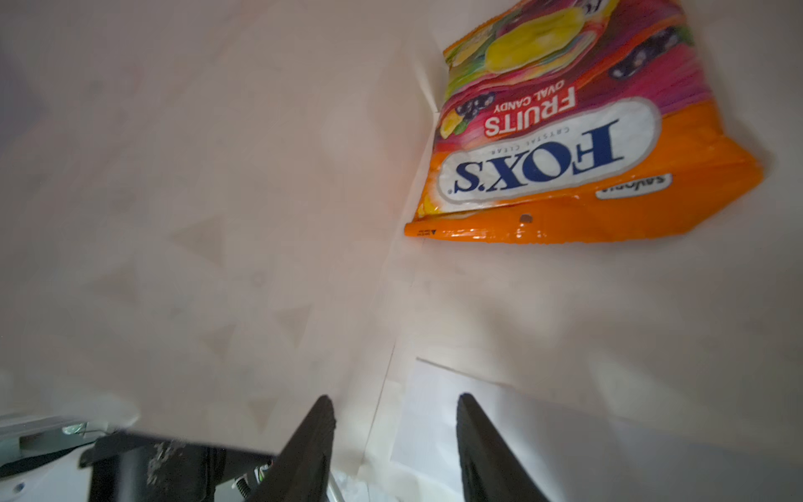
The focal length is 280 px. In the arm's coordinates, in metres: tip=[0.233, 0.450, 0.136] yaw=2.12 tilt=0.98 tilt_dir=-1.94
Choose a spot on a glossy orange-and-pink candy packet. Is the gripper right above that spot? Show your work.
Glossy orange-and-pink candy packet: at (565, 144)
Spot straight below the gripper: (448, 392)
Gap right in the image ≈ 0.053 m
Gap up in the image ≈ 0.102 m
Image right, in the arm's axes = (cos(yaw), sin(yaw)) = (cos(2.12), sin(2.12)) = (-0.522, 0.853)
Image up, in the arm's axes = (-sin(yaw), cos(yaw)) = (-0.853, -0.522)
Move = gap right × image right + gap up × image up = 0.053 × (-0.522, 0.853) + 0.102 × (-0.853, -0.522) = (-0.115, -0.008) m
New position = tip + move = (0.233, 0.450) + (-0.115, -0.008) = (0.118, 0.442) m
Length of the move = √((-0.115)² + (-0.008)²) = 0.115 m
Lined up (within 0.02 m)? 0.115 ≥ 0.02, so no
